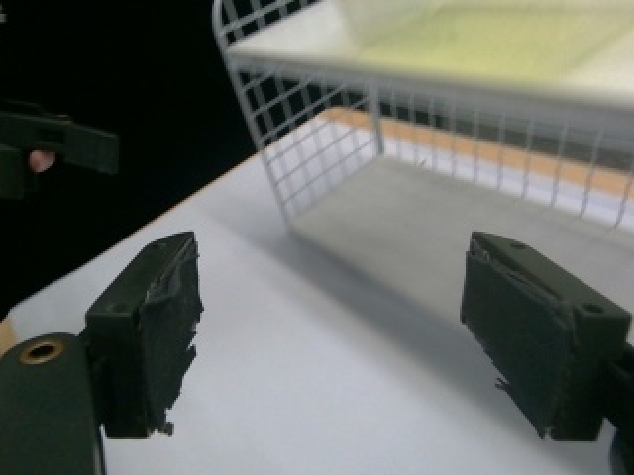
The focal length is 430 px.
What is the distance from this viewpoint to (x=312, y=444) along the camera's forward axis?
301 millimetres

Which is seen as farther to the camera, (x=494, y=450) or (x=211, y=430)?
(x=211, y=430)

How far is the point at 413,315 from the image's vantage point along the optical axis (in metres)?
0.358

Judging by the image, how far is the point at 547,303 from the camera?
0.077m

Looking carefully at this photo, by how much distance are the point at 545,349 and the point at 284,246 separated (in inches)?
15.42

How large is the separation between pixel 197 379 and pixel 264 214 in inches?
8.41

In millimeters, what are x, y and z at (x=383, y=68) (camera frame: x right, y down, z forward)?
(35, -91, 233)

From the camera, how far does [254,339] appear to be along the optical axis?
1.251ft

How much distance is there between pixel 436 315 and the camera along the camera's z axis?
1.137 feet

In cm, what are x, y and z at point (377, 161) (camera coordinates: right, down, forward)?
(7.1, -9.1, 51.8)

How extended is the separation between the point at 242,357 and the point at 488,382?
0.195 metres

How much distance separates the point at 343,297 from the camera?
391 mm

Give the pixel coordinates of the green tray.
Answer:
(510, 34)

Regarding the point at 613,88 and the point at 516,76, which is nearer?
the point at 613,88

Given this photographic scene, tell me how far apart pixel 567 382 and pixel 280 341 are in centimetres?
31.5

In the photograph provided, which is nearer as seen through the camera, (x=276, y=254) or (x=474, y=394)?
(x=474, y=394)

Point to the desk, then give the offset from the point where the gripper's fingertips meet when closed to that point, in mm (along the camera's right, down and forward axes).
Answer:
(312,394), offset (-7, 114, 217)

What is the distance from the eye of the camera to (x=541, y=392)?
79 mm

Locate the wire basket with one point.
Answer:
(351, 127)

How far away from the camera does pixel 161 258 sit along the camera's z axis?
86 millimetres
